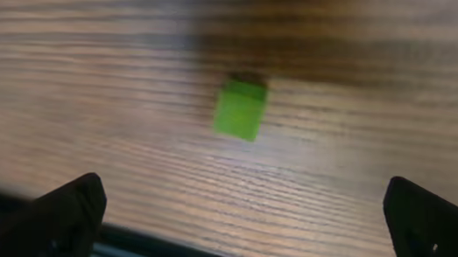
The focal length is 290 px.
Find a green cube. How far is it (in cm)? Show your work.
Position in the image: (240, 109)
Edge pixels: (218, 103), (262, 115)
Apparent size = √((262 − 218)² + (115 − 103)²) = 46 px
Physical size ≈ 2.5 cm
Depth = focal length × physical size ÷ apparent size = 290 × 2.5 ÷ 46 = 15.8 cm
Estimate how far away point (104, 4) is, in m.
0.18
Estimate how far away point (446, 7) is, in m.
0.15
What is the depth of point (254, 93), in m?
0.17
